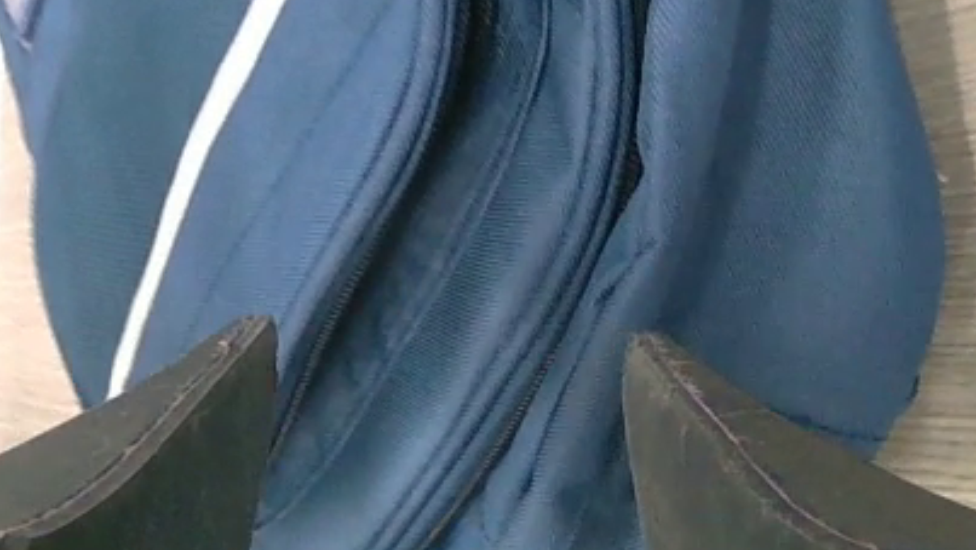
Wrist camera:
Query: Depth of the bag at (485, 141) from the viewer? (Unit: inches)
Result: Approx. 7.6 inches.
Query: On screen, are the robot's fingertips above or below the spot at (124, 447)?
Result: Above.
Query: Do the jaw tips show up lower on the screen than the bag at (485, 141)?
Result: Yes.
